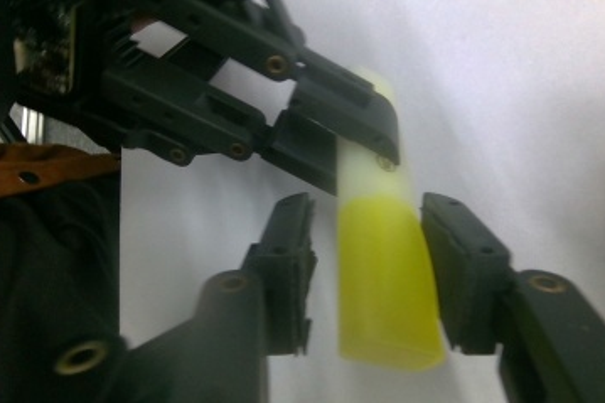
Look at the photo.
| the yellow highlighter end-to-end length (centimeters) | 5 |
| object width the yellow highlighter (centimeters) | 2 |
